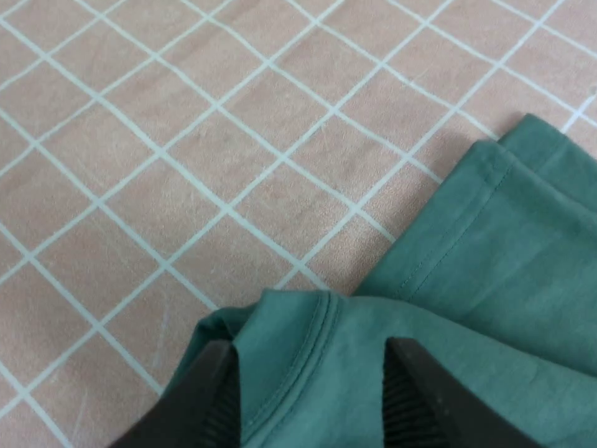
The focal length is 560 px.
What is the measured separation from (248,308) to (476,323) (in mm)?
93

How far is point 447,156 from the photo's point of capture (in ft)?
0.908

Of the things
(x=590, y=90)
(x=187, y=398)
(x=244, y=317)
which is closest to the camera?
(x=187, y=398)

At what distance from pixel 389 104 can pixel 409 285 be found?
102 mm

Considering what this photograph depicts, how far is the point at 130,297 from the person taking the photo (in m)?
0.251

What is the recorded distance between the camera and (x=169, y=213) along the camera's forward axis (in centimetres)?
27.0

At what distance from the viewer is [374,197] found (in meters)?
0.268

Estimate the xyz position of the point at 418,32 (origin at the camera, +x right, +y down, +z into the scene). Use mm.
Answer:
(66, -106, 315)

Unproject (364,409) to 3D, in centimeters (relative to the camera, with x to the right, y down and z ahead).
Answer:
(2.1, 5.9, 18.0)

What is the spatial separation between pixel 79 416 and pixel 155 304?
5.4 cm

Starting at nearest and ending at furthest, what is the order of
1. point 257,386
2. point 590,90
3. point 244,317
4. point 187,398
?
point 187,398
point 257,386
point 244,317
point 590,90

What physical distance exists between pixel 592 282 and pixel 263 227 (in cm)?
14.4

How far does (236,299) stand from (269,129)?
92 millimetres

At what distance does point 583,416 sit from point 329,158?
0.154 m

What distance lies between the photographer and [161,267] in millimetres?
257

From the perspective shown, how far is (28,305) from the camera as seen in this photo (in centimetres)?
25.1

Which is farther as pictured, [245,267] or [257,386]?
[245,267]

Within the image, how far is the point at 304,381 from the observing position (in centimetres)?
17.7

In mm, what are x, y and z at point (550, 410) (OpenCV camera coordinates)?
(86, 64, 194)

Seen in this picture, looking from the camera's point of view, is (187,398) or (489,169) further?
(489,169)

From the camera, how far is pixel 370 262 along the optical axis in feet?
0.828

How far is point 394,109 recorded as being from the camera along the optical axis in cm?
29.1

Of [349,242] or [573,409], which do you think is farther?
[349,242]
